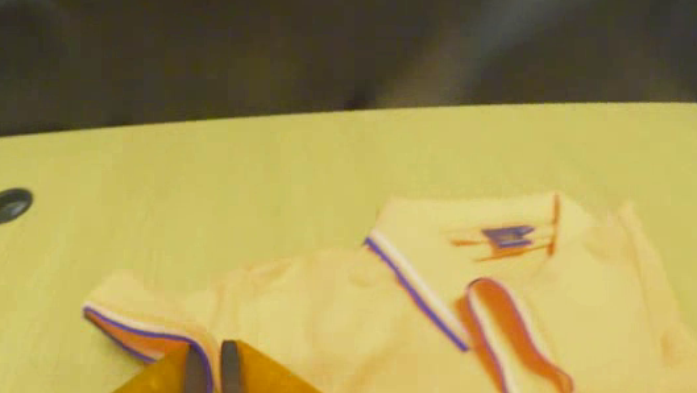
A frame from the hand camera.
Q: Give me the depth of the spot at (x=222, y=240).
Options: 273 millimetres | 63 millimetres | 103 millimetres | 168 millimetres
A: 273 millimetres
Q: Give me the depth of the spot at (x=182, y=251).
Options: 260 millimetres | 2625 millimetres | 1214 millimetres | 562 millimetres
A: 260 millimetres
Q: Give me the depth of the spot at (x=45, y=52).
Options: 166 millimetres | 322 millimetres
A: 322 millimetres
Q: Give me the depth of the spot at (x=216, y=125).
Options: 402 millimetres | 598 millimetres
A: 402 millimetres
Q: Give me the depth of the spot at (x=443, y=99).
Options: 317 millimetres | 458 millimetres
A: 458 millimetres
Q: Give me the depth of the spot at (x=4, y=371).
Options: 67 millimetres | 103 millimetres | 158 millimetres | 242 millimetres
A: 158 millimetres
